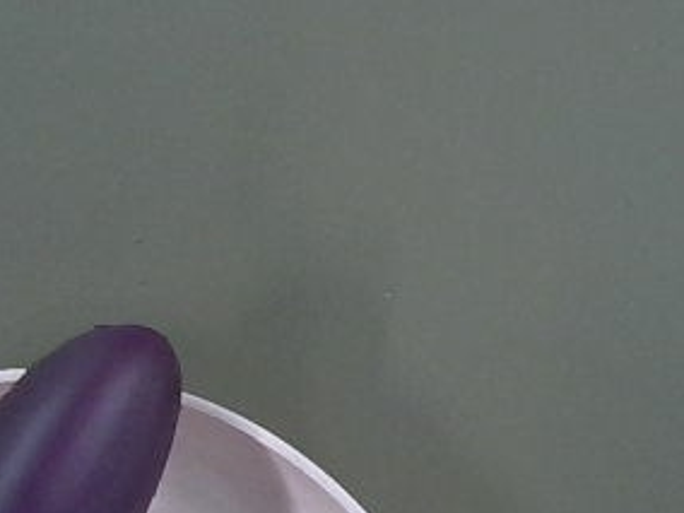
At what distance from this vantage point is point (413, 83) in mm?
301

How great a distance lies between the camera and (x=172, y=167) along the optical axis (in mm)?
296

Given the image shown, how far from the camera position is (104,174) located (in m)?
0.29

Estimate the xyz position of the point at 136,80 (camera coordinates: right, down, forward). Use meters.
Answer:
(-0.054, -0.046, 0.302)

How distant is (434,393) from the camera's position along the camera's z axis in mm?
280

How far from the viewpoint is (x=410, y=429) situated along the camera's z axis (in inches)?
10.94

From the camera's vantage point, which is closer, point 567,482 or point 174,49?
point 567,482

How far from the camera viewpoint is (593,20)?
0.30 meters

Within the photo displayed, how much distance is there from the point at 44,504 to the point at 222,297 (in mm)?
87

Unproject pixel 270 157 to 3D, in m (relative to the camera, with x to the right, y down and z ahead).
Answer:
(-0.018, -0.026, 0.296)

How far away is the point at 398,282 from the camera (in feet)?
0.94

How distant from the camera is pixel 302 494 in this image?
254mm

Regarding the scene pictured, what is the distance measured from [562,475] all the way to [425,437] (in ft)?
0.12

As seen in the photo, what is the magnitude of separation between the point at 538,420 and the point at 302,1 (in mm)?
128

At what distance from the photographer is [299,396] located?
0.28 metres

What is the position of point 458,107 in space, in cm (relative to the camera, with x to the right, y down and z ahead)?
(3.1, -3.9, 29.9)

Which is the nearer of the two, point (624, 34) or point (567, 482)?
point (567, 482)

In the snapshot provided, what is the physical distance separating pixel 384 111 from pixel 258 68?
1.39 inches

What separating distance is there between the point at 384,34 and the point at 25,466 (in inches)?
5.97

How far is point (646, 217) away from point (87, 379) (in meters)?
0.15
